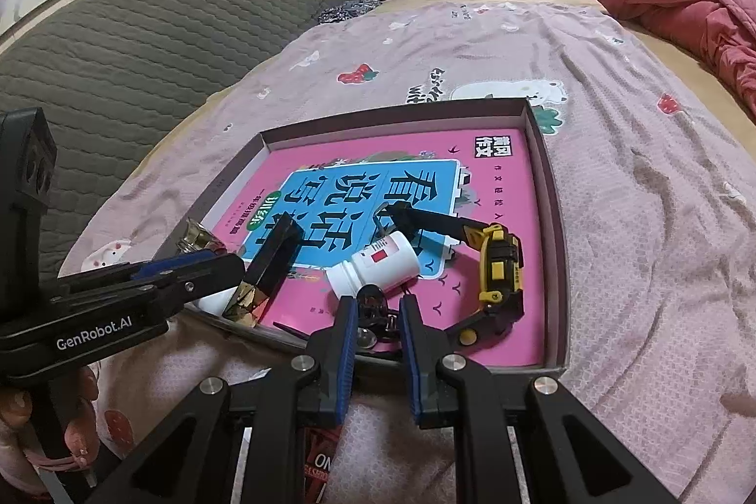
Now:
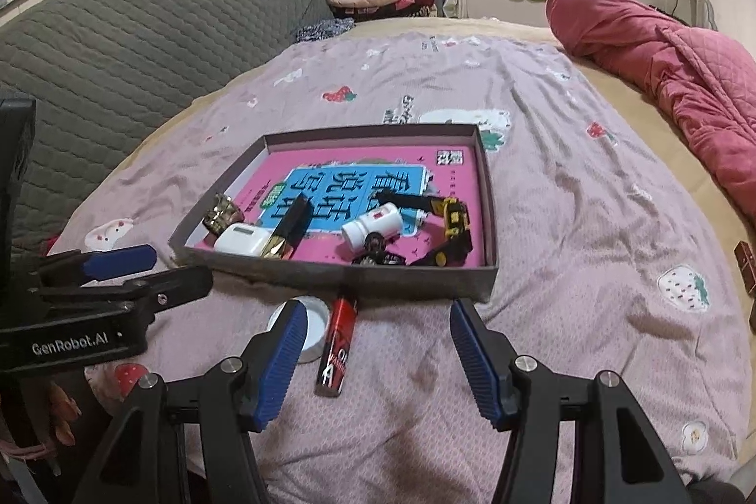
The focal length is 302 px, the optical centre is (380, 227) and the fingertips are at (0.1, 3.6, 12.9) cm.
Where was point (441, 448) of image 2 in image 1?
out of view
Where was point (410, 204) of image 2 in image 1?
[435, 227]
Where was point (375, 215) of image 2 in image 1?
[375, 254]
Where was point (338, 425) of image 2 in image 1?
out of view
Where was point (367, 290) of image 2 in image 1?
[361, 372]
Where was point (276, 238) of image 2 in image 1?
[244, 286]
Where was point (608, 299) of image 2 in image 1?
[706, 378]
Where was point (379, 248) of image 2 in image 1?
[376, 313]
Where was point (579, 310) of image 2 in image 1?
[669, 401]
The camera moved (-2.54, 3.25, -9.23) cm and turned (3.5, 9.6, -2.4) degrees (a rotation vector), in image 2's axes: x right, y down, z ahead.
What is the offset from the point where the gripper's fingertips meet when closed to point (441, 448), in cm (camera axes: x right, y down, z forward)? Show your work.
Match in image 1: out of view, so can't triangulate
Depth ≈ 13.9 cm
Right of the camera ≈ 3.5 cm
Down from the camera ≈ 12.9 cm
Offset = (right, down, depth) − fingertips = (3.5, 12.9, 13.9) − (0.1, 3.6, 12.9) = (3.4, 9.3, 1.0) cm
Is that point where the fingertips would close? no
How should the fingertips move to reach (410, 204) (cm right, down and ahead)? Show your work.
Match in image 1: (435, 227)
Lens distortion: small
Without the rotation = (435, 227) rotated by (-3.5, -9.6, 2.4) degrees = (383, 247)
Disparity in y = 247 − 204 = 43 px
Pixels from centre = 247 − 227 = 20 px
Depth = (focal length × move down − pixels from centre × move ahead) ÷ disparity = (302 × 3.25 − 20 × (-9.23)) ÷ 43 = (981.5 − (-184.6)) ÷ 43 = 1166.1 ÷ 43 = 27.1 cm
Right of the camera = (x − centre x) × depth ÷ focal length = (410 − 380) × 27.1 ÷ 302 = 2.7 cm
Down from the camera = (y − centre y) × depth ÷ focal length = (204 − 227) × 27.1 ÷ 302 = -2.1 cm
Offset = (right, down, depth) − fingertips = (2.7, -2.1, 27.1) − (0.1, 3.6, 12.9) = (2.6, -5.7, 14.2) cm
Is that point where the fingertips would close? no
